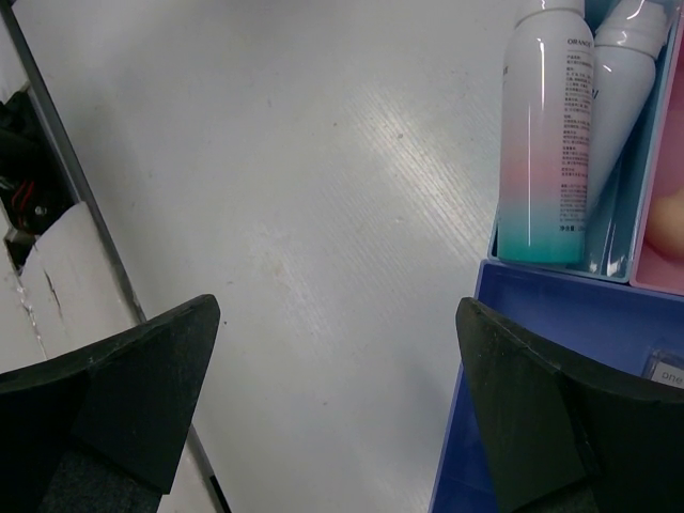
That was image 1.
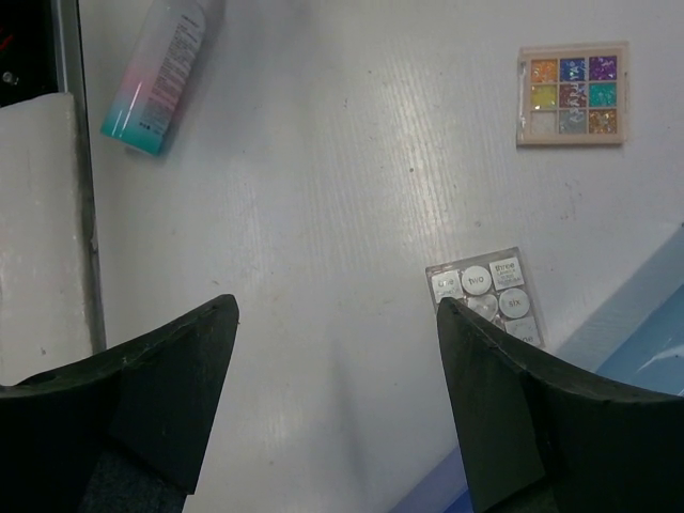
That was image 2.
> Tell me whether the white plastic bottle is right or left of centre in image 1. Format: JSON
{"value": "right"}
